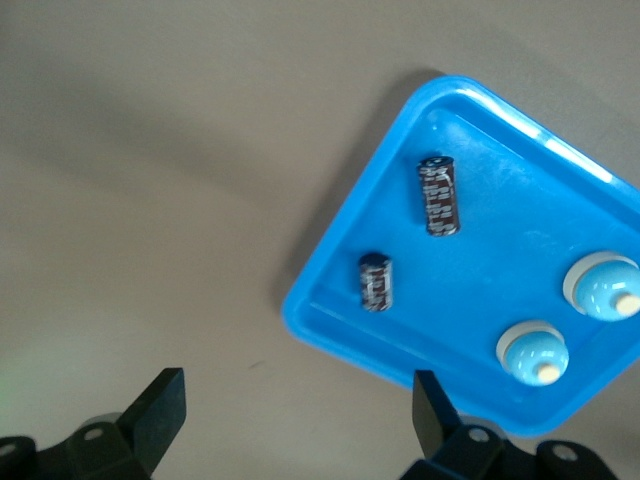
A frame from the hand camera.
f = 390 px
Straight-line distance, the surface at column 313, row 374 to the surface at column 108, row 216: 10.3 inches.
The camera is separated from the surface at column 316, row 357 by 16.3 inches.
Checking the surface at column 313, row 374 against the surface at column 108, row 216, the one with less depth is the surface at column 108, row 216.
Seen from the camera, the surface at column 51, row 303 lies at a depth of 15.3 inches.
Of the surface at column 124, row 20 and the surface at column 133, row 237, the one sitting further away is the surface at column 133, row 237.
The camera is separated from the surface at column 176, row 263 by 14.5 inches.
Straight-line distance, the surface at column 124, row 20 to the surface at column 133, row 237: 7.0 inches.
